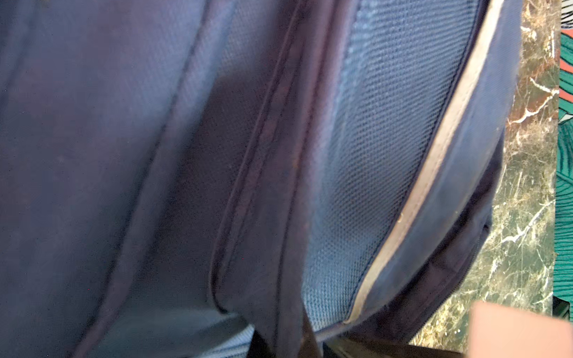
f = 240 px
Find out if the point at <165, 4> is farther than 100 mm from the camera
Yes or no?
no
Report the depth value at the point at <446, 88>.
94 mm
The point at <182, 72>: less than 30 mm from camera? Yes or no?
no
What's the depth to the point at <441, 115>?
97 mm
